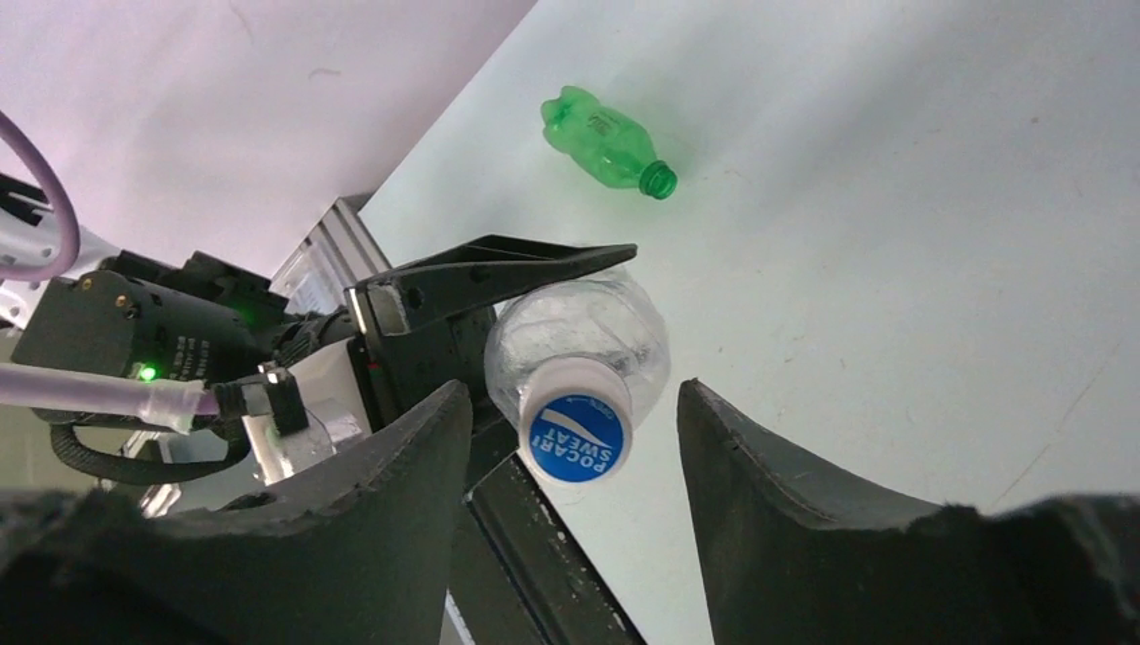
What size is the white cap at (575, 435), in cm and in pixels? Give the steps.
Physical size ≈ 3.2 cm
Edge pixels: (575, 358), (575, 483)
Size in pixels = 483 - 358 = 125 px
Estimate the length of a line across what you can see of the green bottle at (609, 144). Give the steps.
Physical size ≈ 5.8 cm
Edge pixels: (589, 172), (629, 118)
Size in pixels = sqrt((629 - 589)^2 + (172 - 118)^2) = 67 px
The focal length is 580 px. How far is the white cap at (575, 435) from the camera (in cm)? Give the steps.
Distance = focal length * physical size / size in pixels = 580 * 3.2 / 125 = 14.8 cm
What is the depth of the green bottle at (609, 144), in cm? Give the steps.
Distance = focal length * physical size / size in pixels = 580 * 5.8 / 67 = 50.2 cm
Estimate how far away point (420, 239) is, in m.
0.667
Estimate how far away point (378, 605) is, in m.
0.082
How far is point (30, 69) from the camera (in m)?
0.519
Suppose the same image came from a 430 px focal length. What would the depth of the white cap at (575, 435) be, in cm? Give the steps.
Distance = focal length * physical size / size in pixels = 430 * 3.2 / 125 = 11.0 cm
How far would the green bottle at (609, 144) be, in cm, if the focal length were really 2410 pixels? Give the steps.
Distance = focal length * physical size / size in pixels = 2410 * 5.8 / 67 = 208.6 cm
